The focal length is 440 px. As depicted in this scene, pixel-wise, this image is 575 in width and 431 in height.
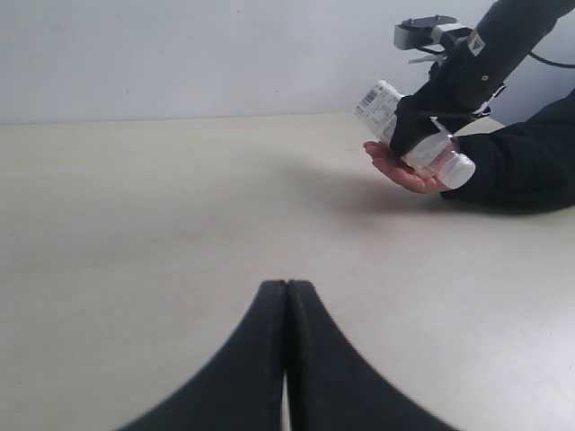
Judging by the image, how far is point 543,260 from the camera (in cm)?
54.9

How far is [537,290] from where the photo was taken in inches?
19.48

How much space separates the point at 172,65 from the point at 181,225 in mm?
283

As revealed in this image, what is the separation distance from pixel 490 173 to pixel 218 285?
393mm

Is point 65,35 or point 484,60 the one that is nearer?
point 484,60

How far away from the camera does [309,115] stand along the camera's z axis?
81.3 cm

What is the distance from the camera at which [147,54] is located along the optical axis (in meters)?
0.610

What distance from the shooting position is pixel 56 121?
599 millimetres

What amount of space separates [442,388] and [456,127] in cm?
26.3

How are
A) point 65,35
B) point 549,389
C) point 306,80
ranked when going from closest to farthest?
point 549,389
point 65,35
point 306,80

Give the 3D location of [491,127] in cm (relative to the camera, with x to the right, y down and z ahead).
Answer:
(44.5, -14.8, 96.3)

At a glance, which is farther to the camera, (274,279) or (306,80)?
(306,80)

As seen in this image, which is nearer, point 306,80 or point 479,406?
point 479,406

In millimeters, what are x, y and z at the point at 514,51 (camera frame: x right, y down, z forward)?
(204, -129, 399)

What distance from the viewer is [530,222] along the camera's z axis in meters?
0.630

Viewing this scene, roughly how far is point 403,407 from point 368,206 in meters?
0.519

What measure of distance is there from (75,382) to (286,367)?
256 mm

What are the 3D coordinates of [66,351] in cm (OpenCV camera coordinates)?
(-15.6, 11.1, 31.7)

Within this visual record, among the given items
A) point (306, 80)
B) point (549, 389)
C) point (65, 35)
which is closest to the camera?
point (549, 389)

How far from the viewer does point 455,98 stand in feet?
1.463

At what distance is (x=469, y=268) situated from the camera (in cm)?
50.5

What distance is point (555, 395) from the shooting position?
1.227 feet

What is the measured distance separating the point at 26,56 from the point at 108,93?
0.105 metres
